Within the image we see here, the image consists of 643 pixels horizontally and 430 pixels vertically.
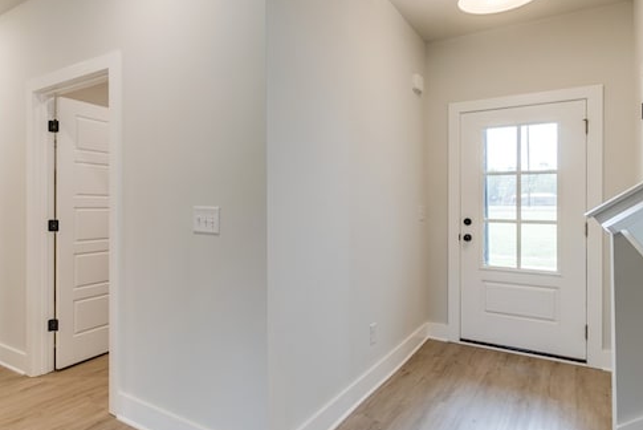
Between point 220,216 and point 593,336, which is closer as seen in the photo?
point 220,216

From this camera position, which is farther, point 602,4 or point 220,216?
point 602,4

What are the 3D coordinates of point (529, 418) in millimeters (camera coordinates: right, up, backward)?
(1172, -1147, -2511)

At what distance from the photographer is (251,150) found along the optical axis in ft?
5.99

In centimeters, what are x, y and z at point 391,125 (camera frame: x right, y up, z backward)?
(52, 67, -311)

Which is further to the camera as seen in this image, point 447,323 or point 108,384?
point 447,323

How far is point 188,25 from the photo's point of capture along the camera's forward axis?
1987 mm

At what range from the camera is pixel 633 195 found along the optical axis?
5.08 ft

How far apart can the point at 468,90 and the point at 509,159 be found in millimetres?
691

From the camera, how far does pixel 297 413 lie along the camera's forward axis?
205cm

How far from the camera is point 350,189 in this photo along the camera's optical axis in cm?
254

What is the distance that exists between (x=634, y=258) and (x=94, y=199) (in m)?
3.34

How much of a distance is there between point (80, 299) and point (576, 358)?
12.4ft

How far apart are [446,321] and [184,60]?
3.09 metres

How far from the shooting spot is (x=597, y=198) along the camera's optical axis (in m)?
3.22

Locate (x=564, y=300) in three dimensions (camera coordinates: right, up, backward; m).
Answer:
(1.87, -0.65, -3.40)

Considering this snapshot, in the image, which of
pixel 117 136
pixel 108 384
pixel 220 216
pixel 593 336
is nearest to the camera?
pixel 220 216

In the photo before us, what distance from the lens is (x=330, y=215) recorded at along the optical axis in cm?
233

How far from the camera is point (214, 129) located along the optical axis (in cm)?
193

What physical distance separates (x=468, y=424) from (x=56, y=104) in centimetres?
338

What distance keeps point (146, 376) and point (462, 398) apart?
6.24ft

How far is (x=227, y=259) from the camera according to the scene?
75.7 inches

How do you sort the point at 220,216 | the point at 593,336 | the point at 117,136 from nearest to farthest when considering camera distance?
the point at 220,216 → the point at 117,136 → the point at 593,336
